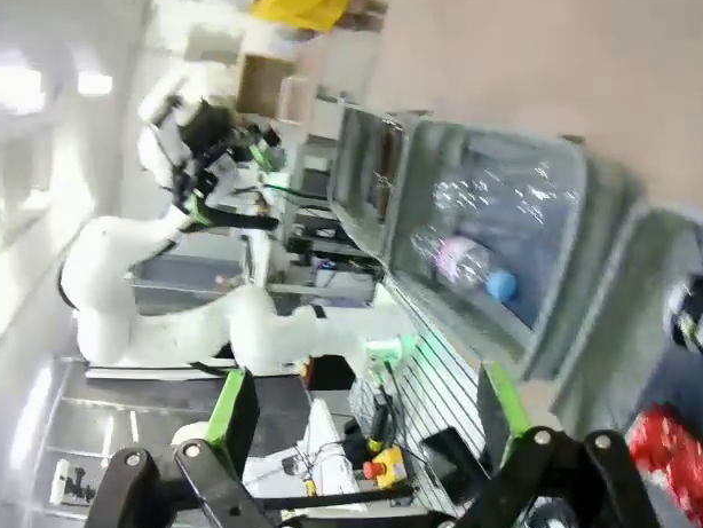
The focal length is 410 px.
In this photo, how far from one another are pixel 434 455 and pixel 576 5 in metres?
0.676

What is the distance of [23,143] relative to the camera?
6.691ft

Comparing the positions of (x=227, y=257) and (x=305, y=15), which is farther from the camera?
(x=227, y=257)

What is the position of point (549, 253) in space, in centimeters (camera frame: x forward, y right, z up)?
(40.8, 20.9, 1.1)

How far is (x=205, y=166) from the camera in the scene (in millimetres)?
488

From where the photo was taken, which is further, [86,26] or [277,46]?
[277,46]

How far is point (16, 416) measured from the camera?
7.027 ft

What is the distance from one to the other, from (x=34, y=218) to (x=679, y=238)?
11.111 feet

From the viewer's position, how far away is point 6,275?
204.3 centimetres

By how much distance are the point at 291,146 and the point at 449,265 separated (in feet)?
6.285

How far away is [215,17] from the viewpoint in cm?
441.7

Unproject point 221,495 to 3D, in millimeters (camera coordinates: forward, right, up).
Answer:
(91, -33, -58)

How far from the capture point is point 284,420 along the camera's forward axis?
3286 millimetres

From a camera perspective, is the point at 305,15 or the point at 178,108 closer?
the point at 178,108

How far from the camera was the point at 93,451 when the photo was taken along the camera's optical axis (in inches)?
97.74

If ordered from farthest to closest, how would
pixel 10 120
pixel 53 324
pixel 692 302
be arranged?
pixel 53 324
pixel 10 120
pixel 692 302

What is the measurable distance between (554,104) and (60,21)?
318.4 cm

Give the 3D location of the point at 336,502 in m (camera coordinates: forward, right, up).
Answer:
(0.619, -0.027, -0.399)

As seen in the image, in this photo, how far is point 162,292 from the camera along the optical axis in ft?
15.686

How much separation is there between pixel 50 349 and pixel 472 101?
3.791 m

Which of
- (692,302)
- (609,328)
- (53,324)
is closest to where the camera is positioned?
(692,302)

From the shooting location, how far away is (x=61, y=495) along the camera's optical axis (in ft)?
1.393

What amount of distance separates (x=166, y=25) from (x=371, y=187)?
196.13 inches
